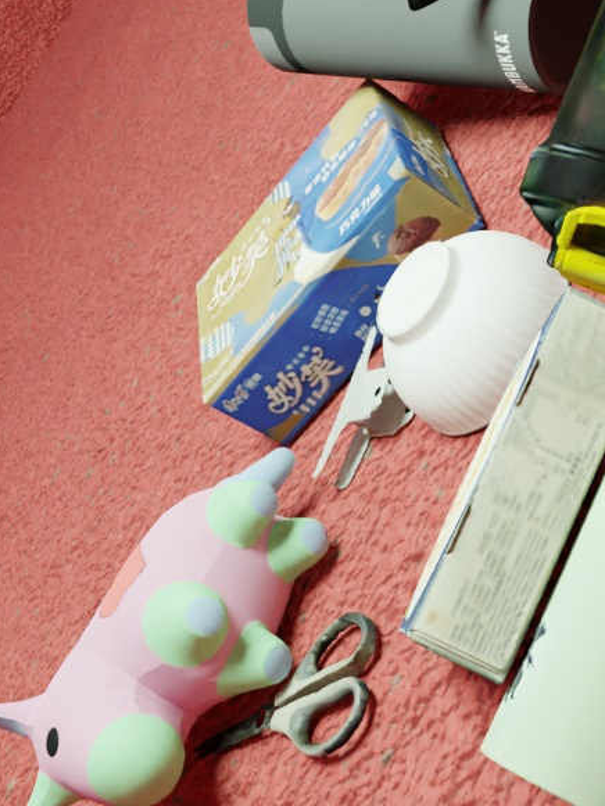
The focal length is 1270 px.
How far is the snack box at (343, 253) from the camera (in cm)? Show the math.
Endpoints: (440, 132), (207, 403)
Real size ≈ 23.9 cm
Size in pixels = √((440 - 207)² + (403 - 132)²) = 357 px
Distance from the camera = focal length × real size / size in pixels = 1270 × 23.9 / 357 = 85.0 cm
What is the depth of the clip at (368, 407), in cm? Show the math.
Endpoints: (376, 326), (317, 477)
Real size ≈ 9.5 cm
Size in pixels = √((376 - 317)² + (477 - 326)²) = 162 px
Distance from the camera = focal length × real size / size in pixels = 1270 × 9.5 / 162 = 74.5 cm
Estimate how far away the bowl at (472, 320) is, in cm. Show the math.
Endpoints: (521, 236), (417, 417)
Real size ≈ 11.4 cm
Size in pixels = √((521 - 417)² + (417 - 236)²) = 209 px
Distance from the camera = focal length × real size / size in pixels = 1270 × 11.4 / 209 = 69.3 cm
